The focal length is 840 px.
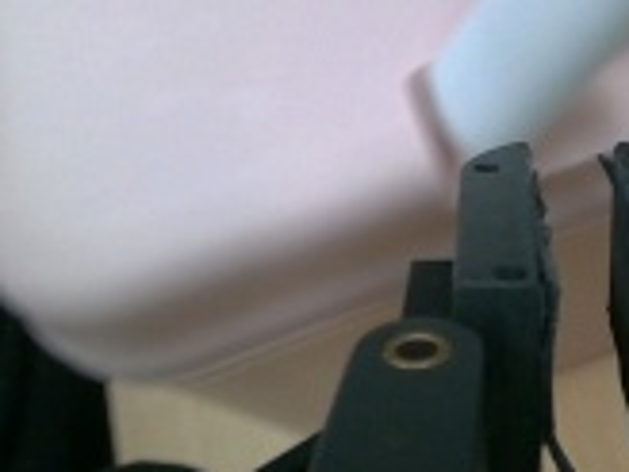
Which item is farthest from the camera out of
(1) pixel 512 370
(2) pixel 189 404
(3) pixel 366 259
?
(2) pixel 189 404

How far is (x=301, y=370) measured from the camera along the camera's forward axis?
176mm

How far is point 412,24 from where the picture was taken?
0.148 meters

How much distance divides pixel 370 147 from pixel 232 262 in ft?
0.097

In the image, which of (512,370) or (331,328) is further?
(331,328)

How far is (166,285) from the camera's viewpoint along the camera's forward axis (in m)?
0.147

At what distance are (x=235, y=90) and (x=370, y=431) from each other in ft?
0.331

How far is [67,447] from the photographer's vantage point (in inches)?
11.36

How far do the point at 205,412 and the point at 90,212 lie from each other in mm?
136

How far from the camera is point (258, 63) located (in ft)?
0.509

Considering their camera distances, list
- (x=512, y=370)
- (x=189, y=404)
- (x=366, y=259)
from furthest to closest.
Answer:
(x=189, y=404), (x=366, y=259), (x=512, y=370)

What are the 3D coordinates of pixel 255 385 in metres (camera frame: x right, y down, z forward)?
(-0.011, 0.030, 0.179)

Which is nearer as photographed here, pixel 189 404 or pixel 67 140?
pixel 67 140

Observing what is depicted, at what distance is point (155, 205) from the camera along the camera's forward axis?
0.150 m

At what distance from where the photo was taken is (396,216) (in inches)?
5.52

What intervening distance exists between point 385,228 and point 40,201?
6.1cm

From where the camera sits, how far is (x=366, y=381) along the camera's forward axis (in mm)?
69

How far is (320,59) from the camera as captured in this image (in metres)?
0.151

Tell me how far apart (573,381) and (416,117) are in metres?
0.135

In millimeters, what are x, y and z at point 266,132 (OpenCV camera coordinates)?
(-8, -18, 148)

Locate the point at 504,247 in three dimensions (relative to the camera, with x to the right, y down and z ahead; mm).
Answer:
(18, 1, 79)

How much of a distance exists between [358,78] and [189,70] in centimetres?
3.2
